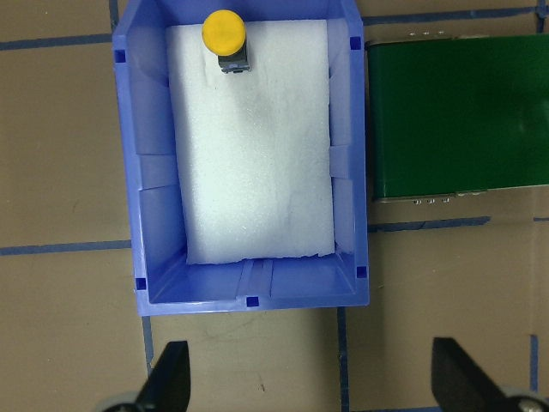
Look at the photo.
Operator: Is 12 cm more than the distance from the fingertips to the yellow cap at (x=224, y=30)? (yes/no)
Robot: no
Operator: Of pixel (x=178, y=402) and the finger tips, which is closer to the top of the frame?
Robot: the finger tips
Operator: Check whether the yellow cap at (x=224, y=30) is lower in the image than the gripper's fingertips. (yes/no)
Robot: no
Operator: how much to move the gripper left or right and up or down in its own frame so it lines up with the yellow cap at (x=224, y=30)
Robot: 5.9 cm to the left; 18.8 cm up
